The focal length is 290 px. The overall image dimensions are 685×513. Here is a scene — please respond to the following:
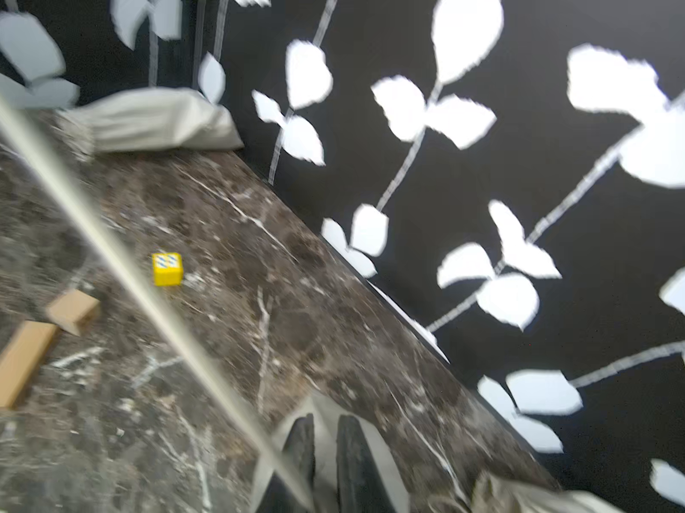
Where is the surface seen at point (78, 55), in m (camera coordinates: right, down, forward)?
(-0.475, -0.337, 0.492)

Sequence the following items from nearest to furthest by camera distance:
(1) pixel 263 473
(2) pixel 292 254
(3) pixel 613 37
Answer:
(1) pixel 263 473
(3) pixel 613 37
(2) pixel 292 254

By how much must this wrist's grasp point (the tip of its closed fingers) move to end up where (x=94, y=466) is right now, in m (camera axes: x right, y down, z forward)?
(-0.211, 0.118, 0.138)

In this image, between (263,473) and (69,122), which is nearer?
(263,473)

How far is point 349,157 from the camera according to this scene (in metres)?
0.511

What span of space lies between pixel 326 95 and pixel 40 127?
0.457 m

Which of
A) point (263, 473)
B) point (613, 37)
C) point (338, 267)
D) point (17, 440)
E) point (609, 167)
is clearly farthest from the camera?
point (338, 267)

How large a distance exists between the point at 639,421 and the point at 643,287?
0.599 feet

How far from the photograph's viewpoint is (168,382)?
0.969 feet

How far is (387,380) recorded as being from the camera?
426mm

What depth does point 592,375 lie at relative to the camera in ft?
1.371

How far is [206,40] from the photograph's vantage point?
1.947 ft

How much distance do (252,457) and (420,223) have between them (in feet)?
1.251

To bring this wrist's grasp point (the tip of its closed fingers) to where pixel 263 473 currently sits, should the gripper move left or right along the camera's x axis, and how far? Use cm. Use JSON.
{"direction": "left", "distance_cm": 2.7}

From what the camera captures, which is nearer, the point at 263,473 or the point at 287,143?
the point at 263,473

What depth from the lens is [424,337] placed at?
541 millimetres

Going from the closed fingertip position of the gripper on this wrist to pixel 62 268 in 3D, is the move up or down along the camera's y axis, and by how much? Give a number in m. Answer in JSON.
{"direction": "up", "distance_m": 0.040}

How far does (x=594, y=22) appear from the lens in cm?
30.9

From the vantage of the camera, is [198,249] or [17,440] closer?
[17,440]

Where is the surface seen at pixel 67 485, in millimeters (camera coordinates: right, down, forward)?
(-228, 177, 217)

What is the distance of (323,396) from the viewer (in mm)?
365

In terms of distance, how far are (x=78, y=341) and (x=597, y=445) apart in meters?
0.695

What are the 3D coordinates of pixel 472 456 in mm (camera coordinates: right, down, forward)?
(182, 263, 413)

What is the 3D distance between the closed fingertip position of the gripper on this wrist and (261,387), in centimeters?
27.7

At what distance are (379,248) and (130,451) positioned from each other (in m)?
0.434

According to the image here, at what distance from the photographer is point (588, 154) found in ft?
1.129

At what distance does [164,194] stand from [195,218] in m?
0.064
